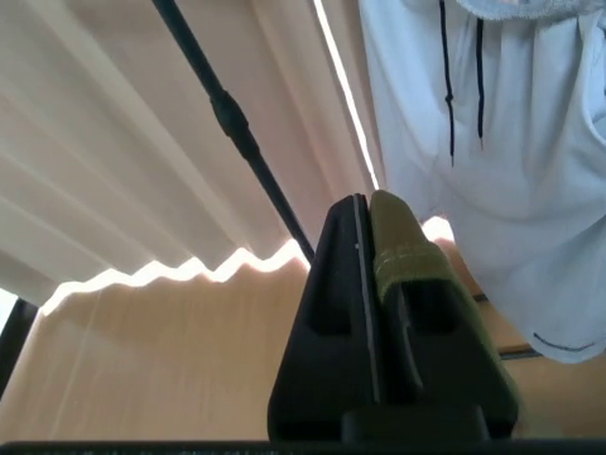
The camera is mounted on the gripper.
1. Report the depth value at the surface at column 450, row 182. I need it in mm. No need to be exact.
It's about 589 mm away.
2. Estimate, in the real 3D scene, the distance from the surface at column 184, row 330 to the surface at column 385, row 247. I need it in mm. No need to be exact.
Around 1437 mm.
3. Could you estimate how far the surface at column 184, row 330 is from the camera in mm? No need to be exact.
1424 mm or so.
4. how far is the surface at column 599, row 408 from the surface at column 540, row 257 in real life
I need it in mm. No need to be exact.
652 mm
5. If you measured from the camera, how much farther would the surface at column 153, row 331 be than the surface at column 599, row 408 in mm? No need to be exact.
562 mm farther.
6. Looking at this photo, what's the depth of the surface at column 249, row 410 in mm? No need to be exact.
Looks like 1208 mm.
